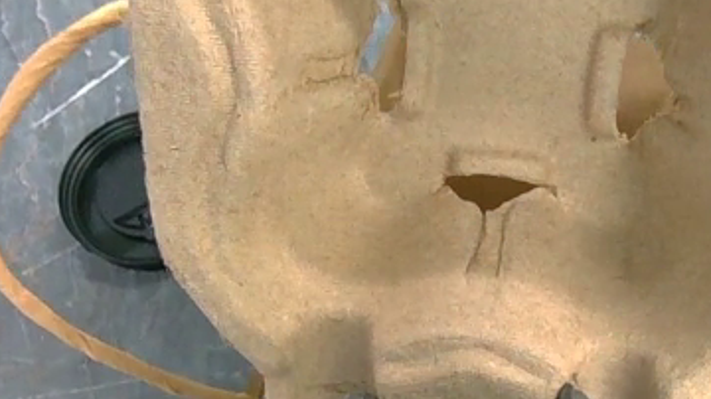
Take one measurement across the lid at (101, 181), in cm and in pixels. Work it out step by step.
Actual size ≈ 7.7 cm
Edges: (93, 131), (115, 264)
Size in pixels = sqrt((115 - 93)^2 + (264 - 131)^2) = 135 px
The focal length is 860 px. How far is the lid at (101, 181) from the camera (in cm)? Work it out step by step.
Distance from the camera = focal length * actual size / size in pixels = 860 * 7.7 / 135 = 49.1 cm
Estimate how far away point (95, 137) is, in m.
0.477
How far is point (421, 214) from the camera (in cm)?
16.2
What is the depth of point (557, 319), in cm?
14.5
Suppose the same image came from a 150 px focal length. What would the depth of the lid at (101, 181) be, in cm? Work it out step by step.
Distance from the camera = focal length * actual size / size in pixels = 150 * 7.7 / 135 = 8.6 cm
